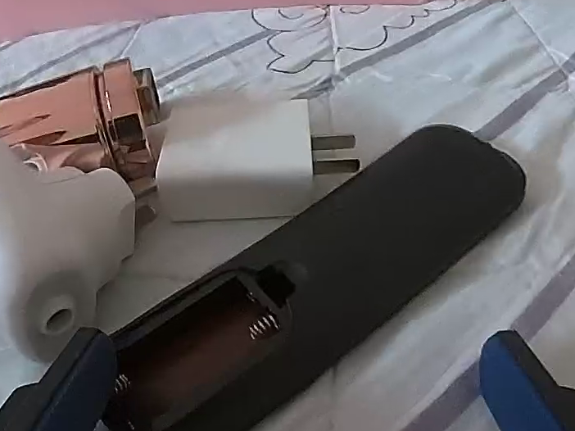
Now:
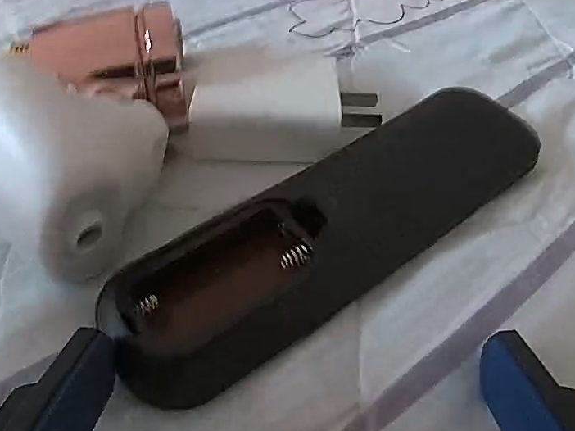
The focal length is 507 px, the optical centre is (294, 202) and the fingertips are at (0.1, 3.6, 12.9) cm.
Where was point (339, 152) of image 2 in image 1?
[314, 206]
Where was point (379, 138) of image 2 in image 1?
[353, 188]
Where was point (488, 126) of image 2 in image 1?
[469, 165]
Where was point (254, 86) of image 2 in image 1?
[223, 140]
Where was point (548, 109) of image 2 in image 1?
[542, 130]
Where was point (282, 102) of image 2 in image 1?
[252, 155]
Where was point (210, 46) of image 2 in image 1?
[185, 92]
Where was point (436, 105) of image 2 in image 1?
[414, 146]
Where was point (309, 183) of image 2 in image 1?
[281, 244]
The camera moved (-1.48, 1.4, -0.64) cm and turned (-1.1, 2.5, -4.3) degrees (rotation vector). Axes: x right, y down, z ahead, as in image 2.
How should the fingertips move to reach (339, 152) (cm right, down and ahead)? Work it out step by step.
In image 1: (314, 206)
Lens distortion: small
Without the rotation = (314, 206) rotated by (1.1, -2.5, 4.3) degrees = (292, 197)
Parallax in x = 292 - 339 = -47 px
Pixels from centre = 292 - 294 = -2 px
Depth = (focal length * move right - pixels from centre * move ahead) / parallax = (507 * (-1.48) - (-2) * (-0.64)) / (-47) = (-750.36 - 1.28) / (-47) = -751.64 / (-47) = 16.0 cm
Right of the camera = (x - centre x) * depth / focal length = (339 - 294) * 16.0 / 507 = 1.4 cm
Down from the camera = (y - centre y) * depth / focal length = (152 - 202) * 16.0 / 507 = -1.6 cm
Offset = (right, down, depth) - fingertips = (1.4, -1.6, 16.0) - (0.1, 3.6, 12.9) = (1.3, -5.2, 3.1) cm
Would the fingertips close on that exact spot? no
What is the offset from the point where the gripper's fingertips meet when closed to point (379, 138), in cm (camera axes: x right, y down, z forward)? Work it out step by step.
In image 1: (353, 188)
Lens distortion: small
Without the rotation = (353, 188) rotated by (1.1, -2.5, 4.3) degrees = (332, 182)
Parallax in x = 332 - 379 = -47 px
Pixels from centre = 332 - 294 = 38 px
Depth = (focal length * move right - pixels from centre * move ahead) / parallax = (507 * (-1.48) - 38 * (-0.64)) / (-47) = (-750.36 - (-24.32)) / (-47) = -726.04 / (-47) = 15.4 cm
Right of the camera = (x - centre x) * depth / focal length = (379 - 294) * 15.4 / 507 = 2.6 cm
Down from the camera = (y - centre y) * depth / focal length = (138 - 202) * 15.4 / 507 = -1.9 cm
Offset = (right, down, depth) - fingertips = (2.6, -1.9, 15.4) - (0.1, 3.6, 12.9) = (2.5, -5.5, 2.5) cm
Would the fingertips close on that exact spot? no
